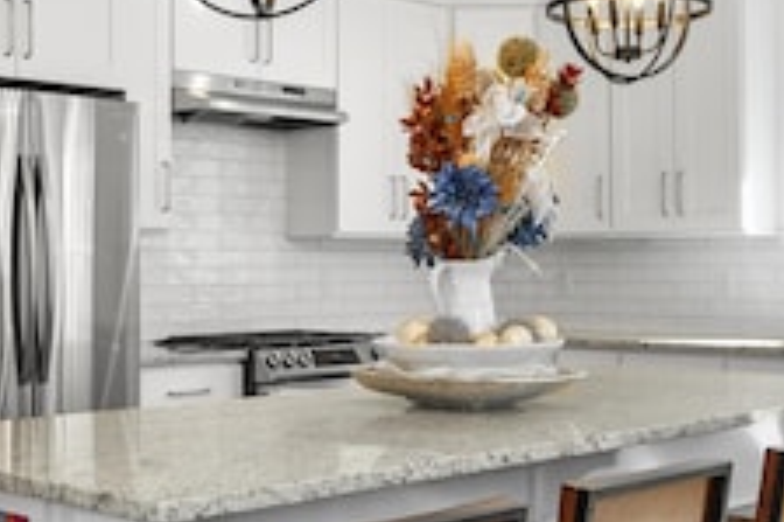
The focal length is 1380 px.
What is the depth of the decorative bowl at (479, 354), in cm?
286.1
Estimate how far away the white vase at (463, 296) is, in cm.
296.5
